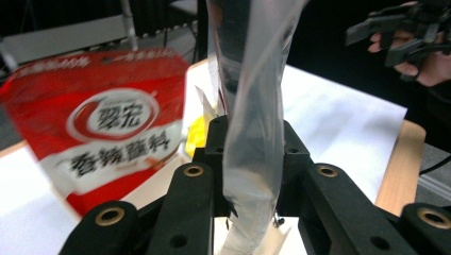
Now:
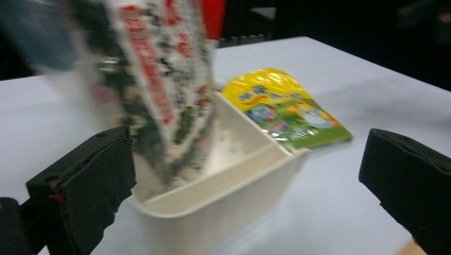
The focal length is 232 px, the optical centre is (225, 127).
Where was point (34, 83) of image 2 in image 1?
out of view
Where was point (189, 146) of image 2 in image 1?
hidden
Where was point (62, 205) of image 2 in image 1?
on the gripper
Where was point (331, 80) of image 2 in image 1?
hidden
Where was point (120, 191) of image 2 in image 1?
on the gripper
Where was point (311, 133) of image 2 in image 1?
hidden
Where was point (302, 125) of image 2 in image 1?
hidden
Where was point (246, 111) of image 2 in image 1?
hidden
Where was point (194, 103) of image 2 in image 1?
hidden
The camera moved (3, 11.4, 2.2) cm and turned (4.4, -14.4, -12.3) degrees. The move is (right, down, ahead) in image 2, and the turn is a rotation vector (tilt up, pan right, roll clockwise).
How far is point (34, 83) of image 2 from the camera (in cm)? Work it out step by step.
In image 1: out of view, so can't triangulate
Estimated depth ≈ 38.1 cm
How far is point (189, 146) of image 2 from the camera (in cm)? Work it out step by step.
In image 1: hidden, so can't triangulate
Estimated depth ≈ 20.6 cm
